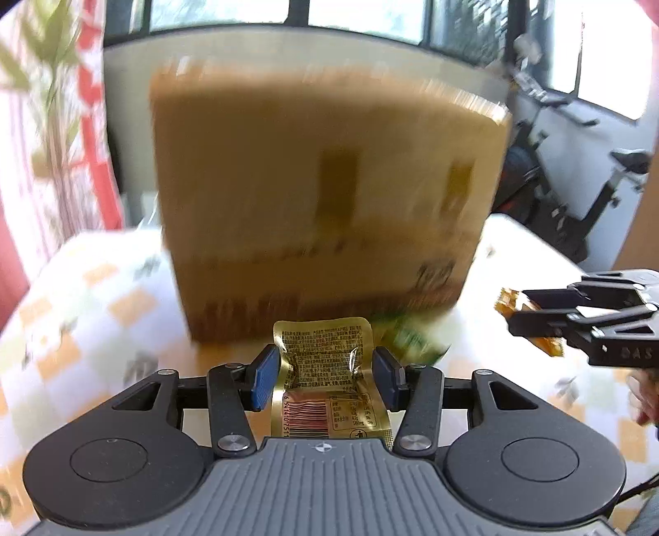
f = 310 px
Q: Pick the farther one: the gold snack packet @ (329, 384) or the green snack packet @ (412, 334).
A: the green snack packet
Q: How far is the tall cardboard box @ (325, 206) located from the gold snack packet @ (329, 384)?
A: approx. 12.6 cm
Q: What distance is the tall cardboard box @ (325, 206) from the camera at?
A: approx. 21.0 cm
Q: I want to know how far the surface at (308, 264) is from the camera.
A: approx. 23.5 cm
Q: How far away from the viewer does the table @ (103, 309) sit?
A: approx. 27.9 cm
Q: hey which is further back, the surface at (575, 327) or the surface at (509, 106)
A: the surface at (509, 106)
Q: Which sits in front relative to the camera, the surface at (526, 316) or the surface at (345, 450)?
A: the surface at (345, 450)
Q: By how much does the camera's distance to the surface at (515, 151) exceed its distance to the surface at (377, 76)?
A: approx. 113.2 cm
